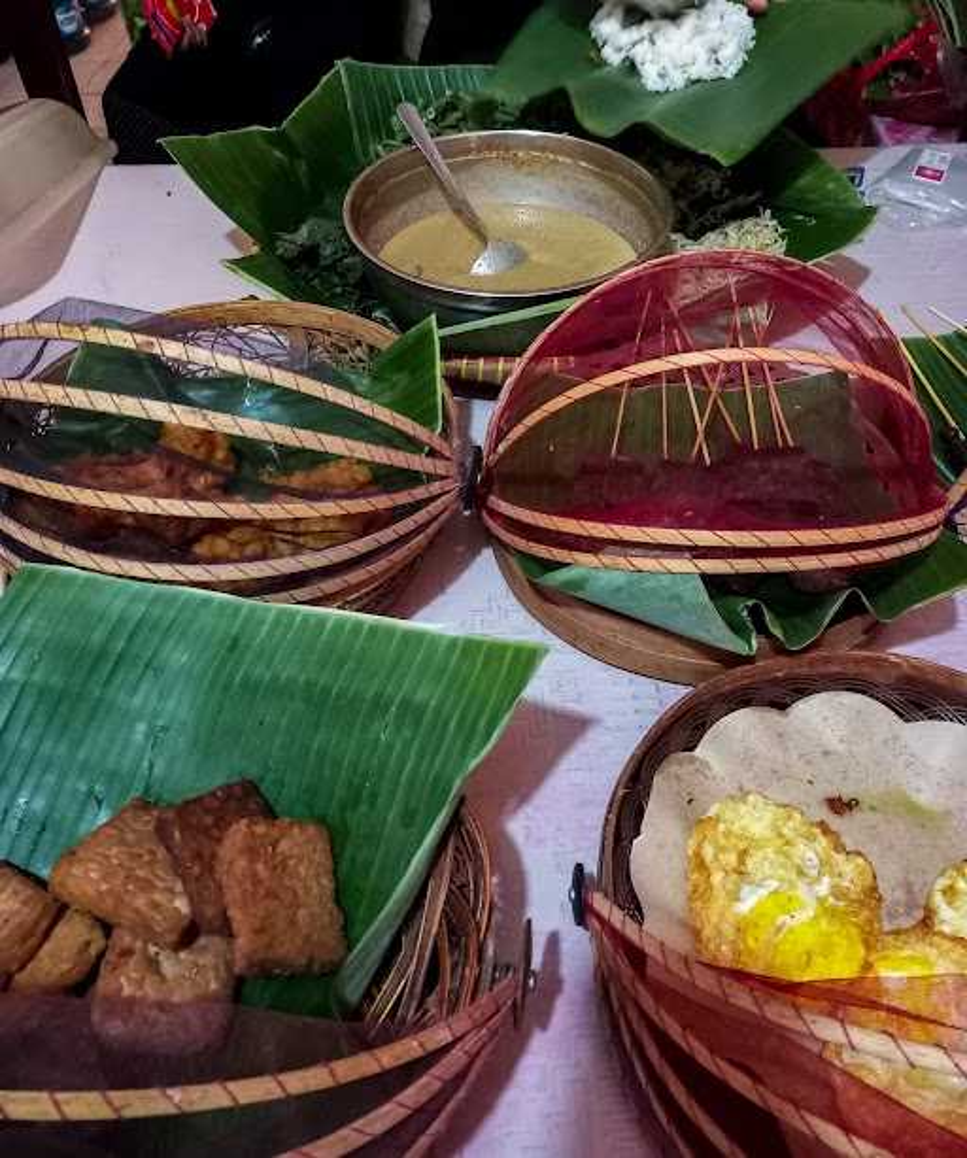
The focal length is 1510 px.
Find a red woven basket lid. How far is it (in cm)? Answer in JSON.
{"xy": [714, 425], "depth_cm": 94.5}
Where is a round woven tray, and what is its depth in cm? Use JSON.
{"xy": [652, 641], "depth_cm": 88.7}
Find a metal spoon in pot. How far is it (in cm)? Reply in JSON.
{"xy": [459, 203], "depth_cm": 113.7}
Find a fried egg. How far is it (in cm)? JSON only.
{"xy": [779, 892], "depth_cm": 73.2}
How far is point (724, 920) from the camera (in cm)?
73.7
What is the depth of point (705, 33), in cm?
116.1
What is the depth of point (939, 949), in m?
0.718
